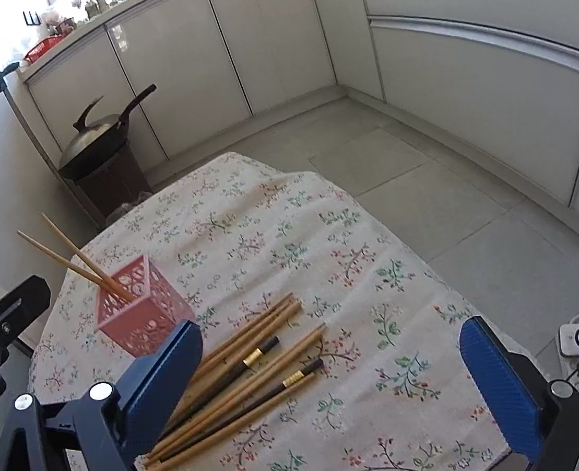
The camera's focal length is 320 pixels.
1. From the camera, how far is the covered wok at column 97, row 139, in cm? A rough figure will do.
85 centimetres
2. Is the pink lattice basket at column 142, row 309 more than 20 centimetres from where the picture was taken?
yes
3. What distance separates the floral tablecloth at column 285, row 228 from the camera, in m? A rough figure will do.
0.42 metres
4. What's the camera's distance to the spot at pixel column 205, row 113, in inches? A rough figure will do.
48 inches
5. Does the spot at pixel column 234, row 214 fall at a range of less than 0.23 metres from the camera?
no
